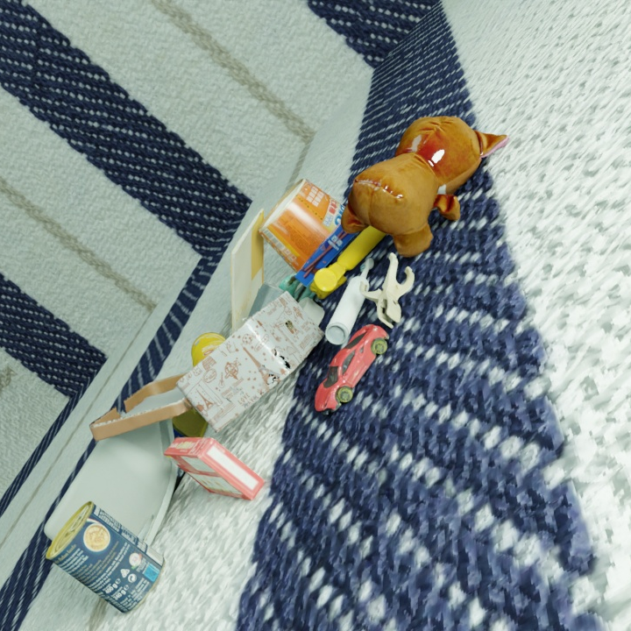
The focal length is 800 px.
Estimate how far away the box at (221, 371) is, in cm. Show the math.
Edges: (97, 441), (298, 304)
Actual span parallel to the image plane ≈ 29.8 cm
Span in pixels = √((298 - 97)² + (441 - 304)²) = 243 px
Distance from the camera = focal length · actual span / span in pixels = 800 · 29.8 / 243 = 98.1 cm
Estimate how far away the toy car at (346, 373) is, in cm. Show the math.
Edges: (380, 325), (318, 412)
Actual span parallel to the image plane ≈ 10.7 cm
Span in pixels = √((380 - 318)² + (412 - 325)²) = 107 px
Distance from the camera = focal length · actual span / span in pixels = 800 · 10.7 / 107 = 80.0 cm
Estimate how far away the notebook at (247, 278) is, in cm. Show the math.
Edges: (263, 210), (232, 331)
Actual span parallel to the image plane ≈ 21.8 cm
Span in pixels = √((263 - 232)² + (331 - 210)²) = 125 px
Distance from the camera = focal length · actual span / span in pixels = 800 · 21.8 / 125 = 139.5 cm
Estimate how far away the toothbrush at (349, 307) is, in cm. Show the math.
Edges: (368, 257), (333, 344)
Actual span parallel to the image plane ≈ 11.4 cm
Span in pixels = √((368 - 333)² + (344 - 257)²) = 94 px
Distance from the camera = focal length · actual span / span in pixels = 800 · 11.4 / 94 = 97.0 cm
